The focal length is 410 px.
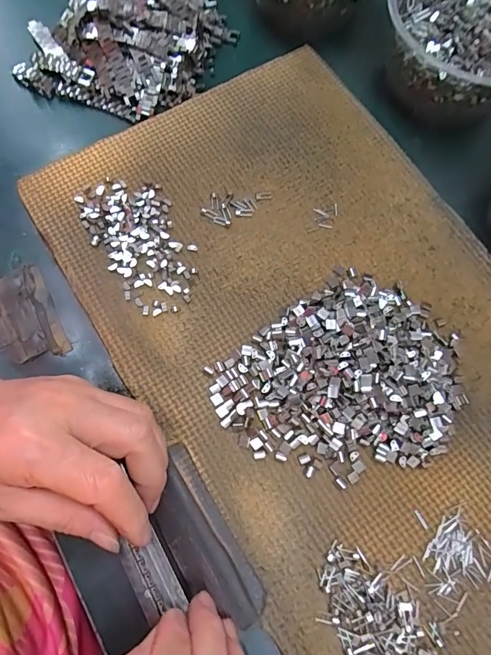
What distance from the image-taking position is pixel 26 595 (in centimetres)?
25.3

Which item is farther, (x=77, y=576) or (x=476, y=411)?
(x=476, y=411)

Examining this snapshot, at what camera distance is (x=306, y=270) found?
29.2 cm

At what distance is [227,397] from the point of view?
0.259 m

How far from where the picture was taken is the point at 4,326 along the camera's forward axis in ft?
0.866

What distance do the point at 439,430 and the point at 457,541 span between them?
6.3cm

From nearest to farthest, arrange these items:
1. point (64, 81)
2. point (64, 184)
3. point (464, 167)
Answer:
point (64, 184), point (64, 81), point (464, 167)

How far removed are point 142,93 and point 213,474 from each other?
0.288 m

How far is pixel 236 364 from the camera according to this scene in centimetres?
26.3

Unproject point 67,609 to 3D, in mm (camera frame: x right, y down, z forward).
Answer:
(-126, 199, 279)

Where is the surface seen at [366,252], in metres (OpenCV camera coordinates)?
(0.084, -0.053, 0.303)

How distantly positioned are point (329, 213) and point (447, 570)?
0.776 feet

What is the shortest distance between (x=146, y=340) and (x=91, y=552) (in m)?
0.129

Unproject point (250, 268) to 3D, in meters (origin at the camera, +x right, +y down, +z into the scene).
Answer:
(0.002, -0.041, 0.289)

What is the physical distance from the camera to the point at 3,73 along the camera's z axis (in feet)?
1.048

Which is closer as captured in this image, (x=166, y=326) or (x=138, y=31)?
(x=166, y=326)

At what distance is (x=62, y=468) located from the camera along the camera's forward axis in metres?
0.177

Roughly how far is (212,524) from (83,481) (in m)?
0.089

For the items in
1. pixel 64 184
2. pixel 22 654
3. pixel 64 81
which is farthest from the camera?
pixel 64 81

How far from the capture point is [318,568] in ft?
0.782

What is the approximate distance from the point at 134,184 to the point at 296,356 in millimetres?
169

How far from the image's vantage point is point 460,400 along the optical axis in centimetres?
27.6

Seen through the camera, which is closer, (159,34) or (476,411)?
(476,411)
